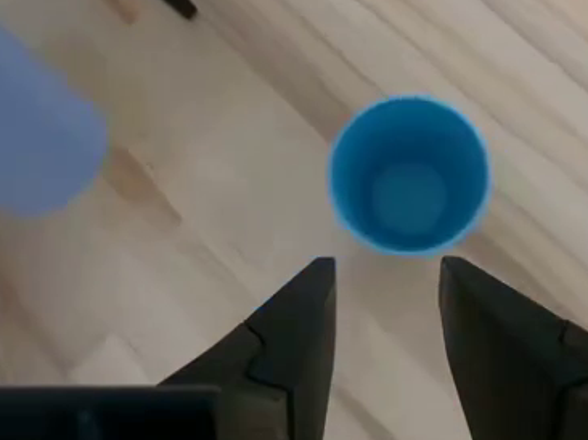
Q: The gripper must shift which way to line up with the blue cup at pixel [407, 196], left or right? Return JSON.
A: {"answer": "right"}
Q: i need the depth for the blue cup at pixel [407, 196]
I need it in metres. Return JSON.
A: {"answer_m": 0.351}
